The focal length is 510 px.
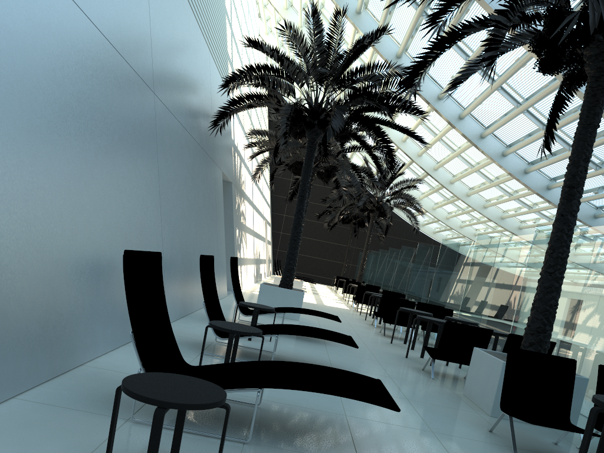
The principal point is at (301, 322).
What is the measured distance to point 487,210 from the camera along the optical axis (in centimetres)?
2348

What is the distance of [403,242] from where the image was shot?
119 feet

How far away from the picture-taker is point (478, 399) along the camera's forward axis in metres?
6.28

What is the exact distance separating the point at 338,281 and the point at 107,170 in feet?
73.8

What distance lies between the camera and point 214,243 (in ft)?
39.3

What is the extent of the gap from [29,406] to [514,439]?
3.97m

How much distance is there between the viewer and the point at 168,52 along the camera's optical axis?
8139 mm

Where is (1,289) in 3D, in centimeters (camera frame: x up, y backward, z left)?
(22, -344, 201)

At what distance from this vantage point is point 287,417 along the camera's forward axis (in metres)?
4.32

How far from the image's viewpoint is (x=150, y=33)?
281 inches

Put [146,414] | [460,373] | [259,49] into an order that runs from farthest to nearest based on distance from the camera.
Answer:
[259,49], [460,373], [146,414]

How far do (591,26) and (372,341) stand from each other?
22.2 feet

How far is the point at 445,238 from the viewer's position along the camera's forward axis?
117 ft

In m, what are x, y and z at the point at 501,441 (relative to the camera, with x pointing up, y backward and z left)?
(-1.14, -4.90, -1.90)

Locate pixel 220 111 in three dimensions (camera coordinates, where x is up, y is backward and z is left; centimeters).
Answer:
(452, -1104, 174)

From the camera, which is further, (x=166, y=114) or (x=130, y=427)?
(x=166, y=114)

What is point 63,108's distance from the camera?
4.43 metres

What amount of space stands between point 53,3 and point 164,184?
11.3 ft

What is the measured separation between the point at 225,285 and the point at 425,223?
78.7 ft

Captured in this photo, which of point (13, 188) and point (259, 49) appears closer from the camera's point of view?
point (13, 188)

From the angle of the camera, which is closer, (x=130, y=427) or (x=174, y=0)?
(x=130, y=427)

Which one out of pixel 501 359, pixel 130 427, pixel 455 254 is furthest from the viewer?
pixel 455 254

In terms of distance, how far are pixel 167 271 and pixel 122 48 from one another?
2979mm
